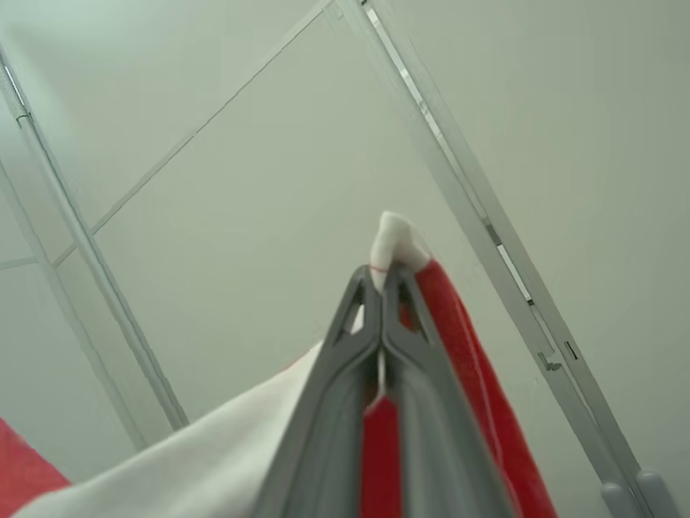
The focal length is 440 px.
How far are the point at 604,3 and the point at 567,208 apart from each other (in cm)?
25.8

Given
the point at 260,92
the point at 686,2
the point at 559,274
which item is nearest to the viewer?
the point at 686,2

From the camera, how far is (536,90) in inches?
22.40

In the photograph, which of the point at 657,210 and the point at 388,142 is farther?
the point at 388,142

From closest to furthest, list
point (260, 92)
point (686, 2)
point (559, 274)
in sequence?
1. point (686, 2)
2. point (559, 274)
3. point (260, 92)

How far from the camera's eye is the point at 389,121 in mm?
672

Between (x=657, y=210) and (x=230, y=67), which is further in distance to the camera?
(x=230, y=67)

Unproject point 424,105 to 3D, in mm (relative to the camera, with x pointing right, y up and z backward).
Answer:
(120, 230, -643)

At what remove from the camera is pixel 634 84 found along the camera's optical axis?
51.3 centimetres

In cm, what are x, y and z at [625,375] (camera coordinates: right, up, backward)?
(39.6, -16.5, -60.3)

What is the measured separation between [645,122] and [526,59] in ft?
0.559

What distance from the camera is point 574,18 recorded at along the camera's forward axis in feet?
1.719

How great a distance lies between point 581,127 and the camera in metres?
0.555

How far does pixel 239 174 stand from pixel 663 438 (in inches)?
31.32

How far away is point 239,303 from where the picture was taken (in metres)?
0.887

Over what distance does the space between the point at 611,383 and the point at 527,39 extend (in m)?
0.491

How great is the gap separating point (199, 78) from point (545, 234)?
2.183 feet

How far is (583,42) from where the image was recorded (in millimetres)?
526

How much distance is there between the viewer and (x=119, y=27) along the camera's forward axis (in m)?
0.877

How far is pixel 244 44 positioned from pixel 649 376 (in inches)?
32.33

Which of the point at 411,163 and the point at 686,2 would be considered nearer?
the point at 686,2

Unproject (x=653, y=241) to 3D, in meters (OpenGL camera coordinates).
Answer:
(0.403, 0.023, -0.550)

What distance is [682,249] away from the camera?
1.760ft
